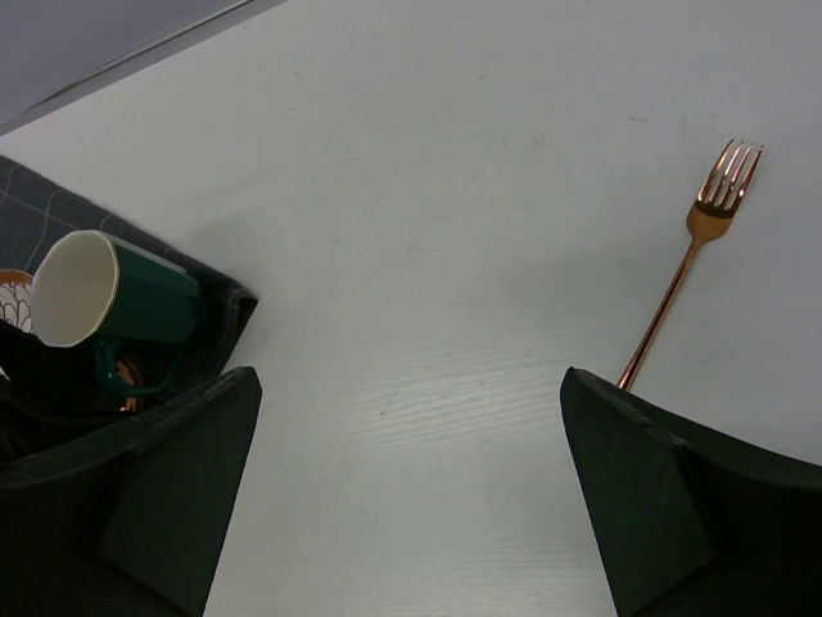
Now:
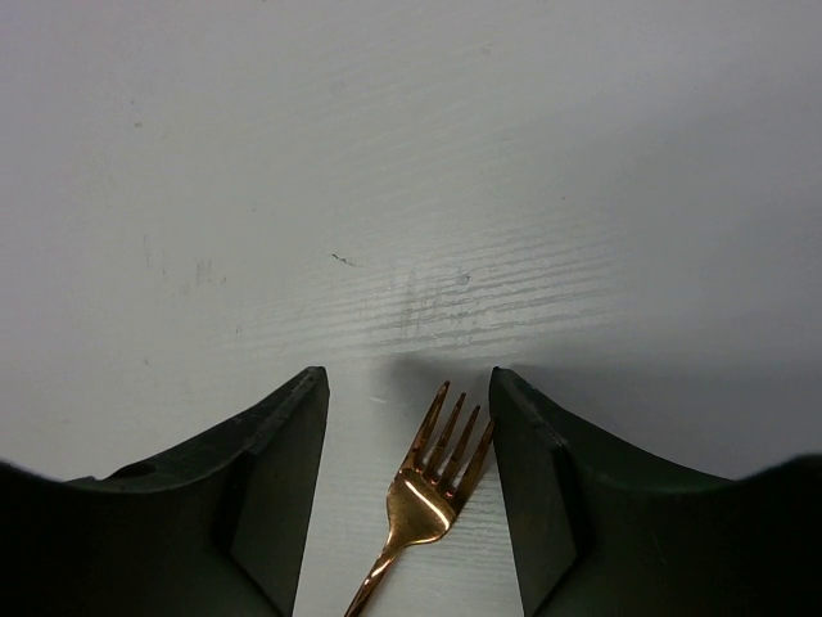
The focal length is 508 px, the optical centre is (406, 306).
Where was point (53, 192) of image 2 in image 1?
[406, 120]
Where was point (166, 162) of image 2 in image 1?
[505, 93]
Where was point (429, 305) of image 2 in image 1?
[695, 131]
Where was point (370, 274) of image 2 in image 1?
[656, 124]
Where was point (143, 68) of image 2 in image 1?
[485, 51]
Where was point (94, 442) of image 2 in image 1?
[442, 258]
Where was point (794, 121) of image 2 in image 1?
out of view
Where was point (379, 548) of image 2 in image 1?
[680, 256]
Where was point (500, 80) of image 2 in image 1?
[719, 34]
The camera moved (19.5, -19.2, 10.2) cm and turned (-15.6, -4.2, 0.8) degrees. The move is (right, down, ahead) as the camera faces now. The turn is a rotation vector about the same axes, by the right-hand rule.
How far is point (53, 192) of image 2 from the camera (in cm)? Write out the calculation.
Same point in image 1: (406, 120)
Lens distortion: small
Without the rotation = (406, 120) rotated by (15.6, 4.2, -0.8) degrees = (442, -60)
Shift in x = 442 - 53 = 389 px
Pixels from centre = 442 - 406 = 36 px
Depth = (focal length × move right - pixels from centre × move ahead) / shift = (508 × 19.5 - 36 × 10.2) / 389 = (9906 - 367.2) / 389 = 9538.8 / 389 = 24.5 cm
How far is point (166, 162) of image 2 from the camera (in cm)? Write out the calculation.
Same point in image 1: (505, 93)
Lens distortion: small
Without the rotation = (505, 93) rotated by (15.6, 4.2, -0.8) degrees = (561, -105)
Shift in x = 561 - 166 = 395 px
Pixels from centre = 561 - 406 = 155 px
Depth = (focal length × move right - pixels from centre × move ahead) / shift = (508 × 19.5 - 155 × 10.2) / 395 = (9906 - 1581) / 395 = 8325 / 395 = 21.1 cm
